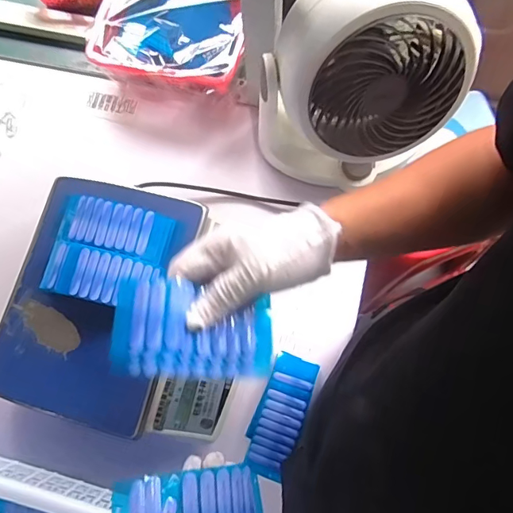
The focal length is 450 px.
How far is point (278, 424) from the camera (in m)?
0.579
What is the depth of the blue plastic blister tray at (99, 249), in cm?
52.0
